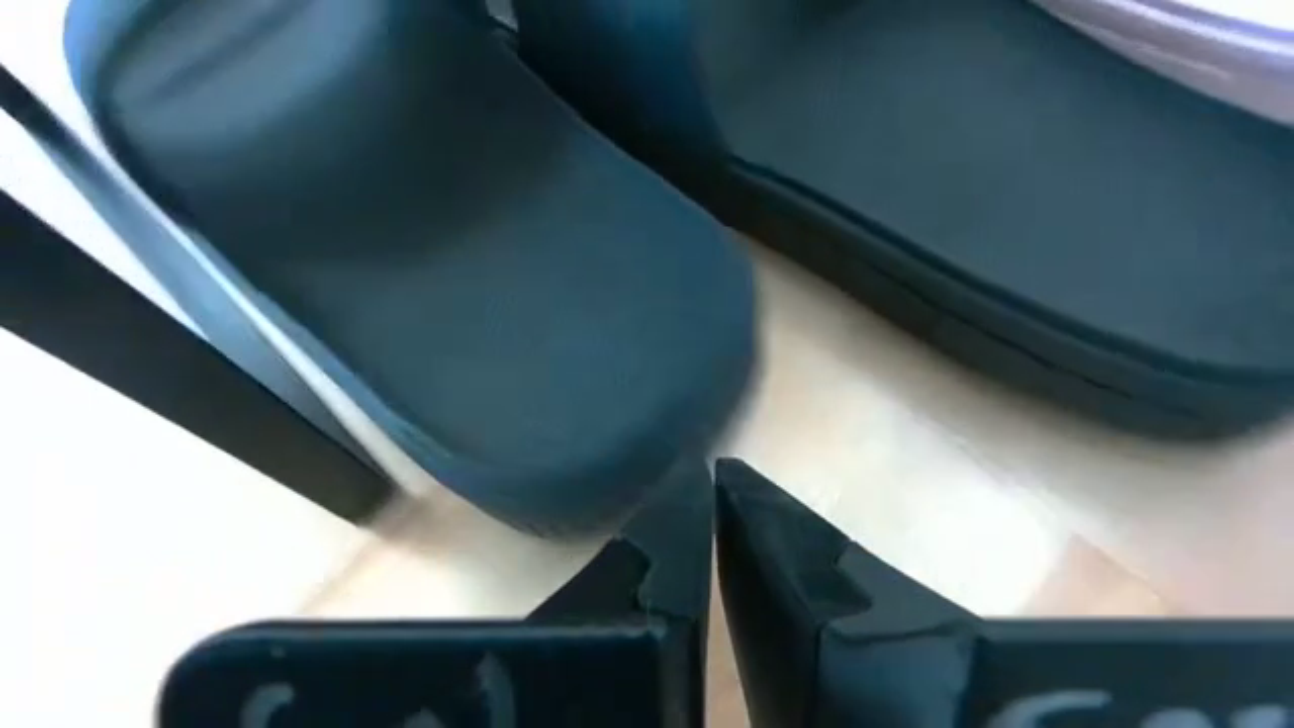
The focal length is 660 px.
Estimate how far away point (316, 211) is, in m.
0.14
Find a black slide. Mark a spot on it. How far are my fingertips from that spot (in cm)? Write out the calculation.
Where the fingertips would meet: pixel (713, 483), depth ≈ 11.0 cm
Black slide: pixel (506, 286), depth ≈ 13.4 cm
Forward = object depth - fingertip depth = 13.4 - 11.0 = 2.4 cm
Right of the fingertips ≈ -4.0 cm
Down from the fingertips ≈ -3.6 cm
Total distance = √(forward² + right² + down²) = √(2.4² + (-4.0)² + (-3.6)²) = 5.9 cm
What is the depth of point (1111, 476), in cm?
12.9
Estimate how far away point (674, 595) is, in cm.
6.1
